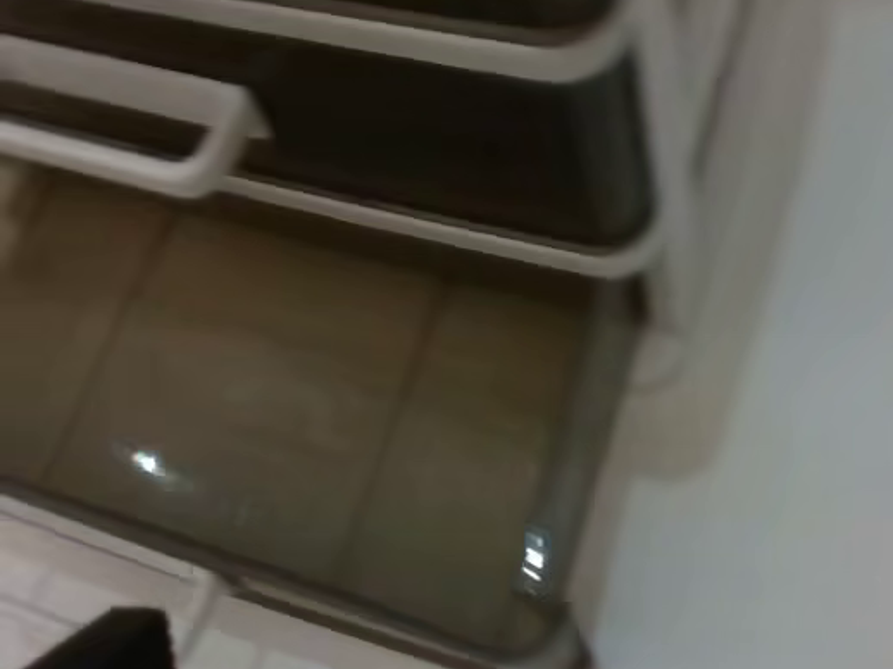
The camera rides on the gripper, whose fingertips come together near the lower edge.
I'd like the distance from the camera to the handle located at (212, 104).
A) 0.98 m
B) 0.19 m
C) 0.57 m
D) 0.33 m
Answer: D
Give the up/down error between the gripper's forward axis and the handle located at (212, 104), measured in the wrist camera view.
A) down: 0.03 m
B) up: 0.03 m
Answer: B
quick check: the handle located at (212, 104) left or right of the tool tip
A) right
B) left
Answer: B
